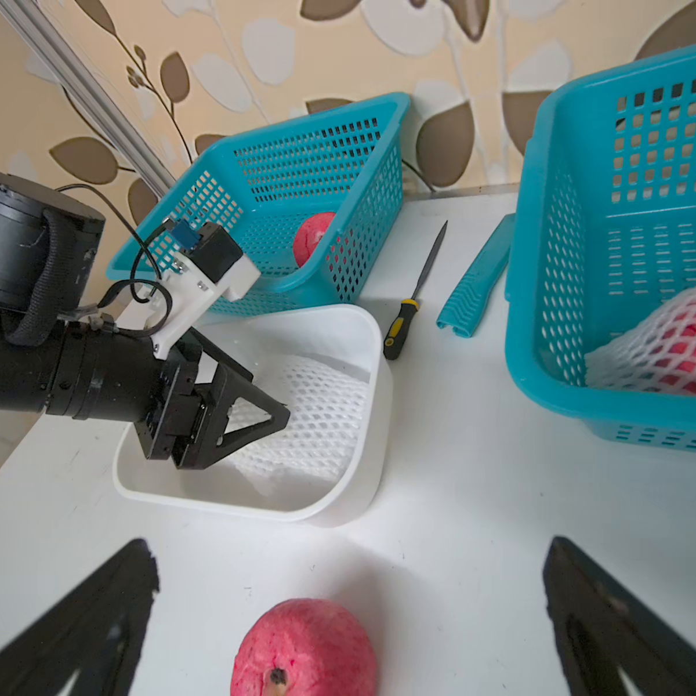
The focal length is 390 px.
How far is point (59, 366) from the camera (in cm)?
22.2
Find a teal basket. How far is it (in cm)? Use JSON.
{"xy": [652, 138], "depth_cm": 29.2}
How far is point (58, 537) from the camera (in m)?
0.418
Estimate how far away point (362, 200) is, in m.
0.366
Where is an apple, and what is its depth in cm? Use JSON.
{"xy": [304, 653], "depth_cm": 19.7}
